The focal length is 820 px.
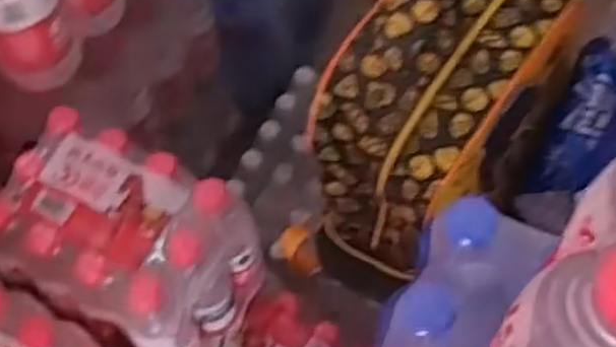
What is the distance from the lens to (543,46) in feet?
2.366

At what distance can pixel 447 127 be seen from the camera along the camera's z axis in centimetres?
68.6

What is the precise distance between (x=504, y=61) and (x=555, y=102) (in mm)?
116

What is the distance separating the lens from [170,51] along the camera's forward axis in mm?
1089

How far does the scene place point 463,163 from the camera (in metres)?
0.692

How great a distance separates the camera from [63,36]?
878 millimetres

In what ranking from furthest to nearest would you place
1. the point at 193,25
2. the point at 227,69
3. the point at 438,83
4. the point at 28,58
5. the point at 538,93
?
1. the point at 227,69
2. the point at 193,25
3. the point at 28,58
4. the point at 538,93
5. the point at 438,83

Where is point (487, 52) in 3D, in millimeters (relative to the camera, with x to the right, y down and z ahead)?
(156, -105, 710)

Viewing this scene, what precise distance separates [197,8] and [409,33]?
1.788ft

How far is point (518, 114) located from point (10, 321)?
0.516 metres

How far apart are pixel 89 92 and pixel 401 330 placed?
23.81 inches

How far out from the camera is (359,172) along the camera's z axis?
0.762 metres

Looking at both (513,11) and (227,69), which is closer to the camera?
(513,11)

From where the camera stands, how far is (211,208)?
2.688 feet

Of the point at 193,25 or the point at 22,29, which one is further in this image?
the point at 193,25

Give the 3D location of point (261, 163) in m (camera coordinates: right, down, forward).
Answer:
(-0.074, -0.015, 1.315)

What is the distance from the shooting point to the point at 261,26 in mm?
1394

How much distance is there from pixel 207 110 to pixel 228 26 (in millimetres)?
146

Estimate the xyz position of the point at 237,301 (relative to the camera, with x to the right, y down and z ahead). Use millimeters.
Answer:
(-80, 146, 929)

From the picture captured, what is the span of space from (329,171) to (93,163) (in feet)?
0.807

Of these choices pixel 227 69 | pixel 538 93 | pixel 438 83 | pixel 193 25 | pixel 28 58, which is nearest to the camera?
pixel 438 83

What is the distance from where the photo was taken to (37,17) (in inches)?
32.23
